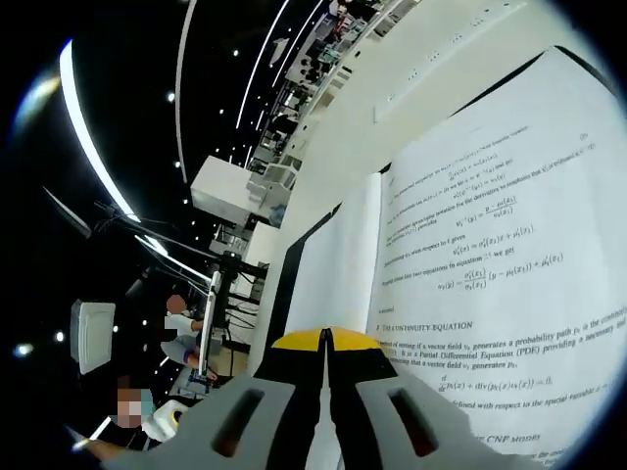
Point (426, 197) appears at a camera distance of 3.9 in.
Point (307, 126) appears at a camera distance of 87.2 in.
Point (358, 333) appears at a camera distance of 4.2 in.
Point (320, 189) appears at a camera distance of 14.1 in.
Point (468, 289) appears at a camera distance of 2.5 in.
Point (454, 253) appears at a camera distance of 3.0 in.
